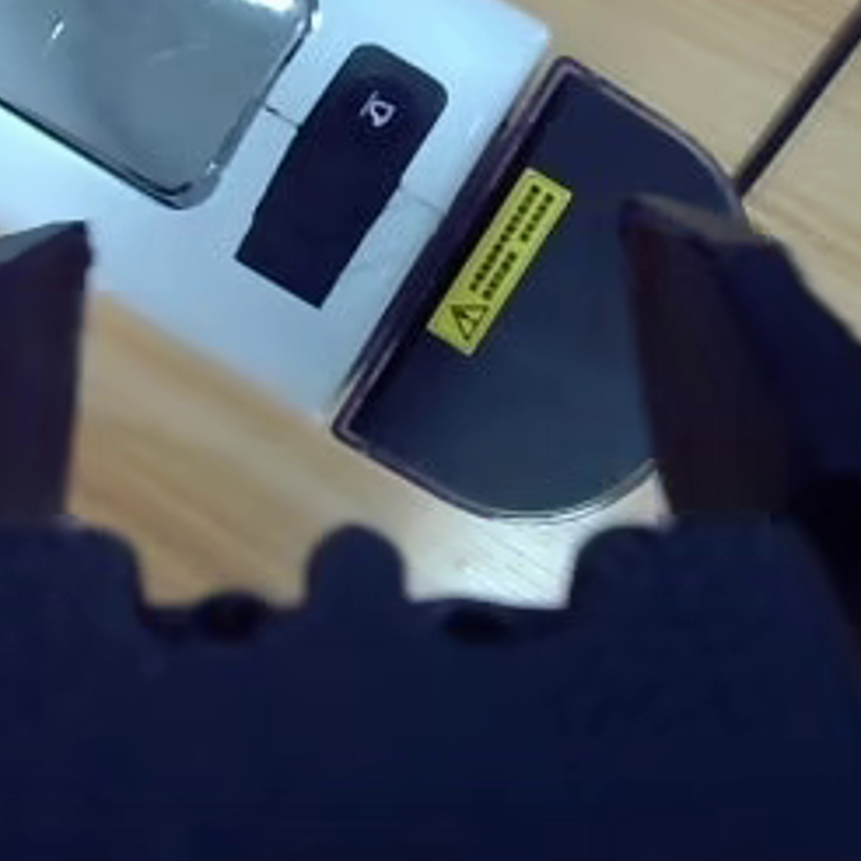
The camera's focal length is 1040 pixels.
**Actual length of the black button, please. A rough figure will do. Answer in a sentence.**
It's 48 millimetres long.

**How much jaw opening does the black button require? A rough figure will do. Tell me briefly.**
20 millimetres, roughly.

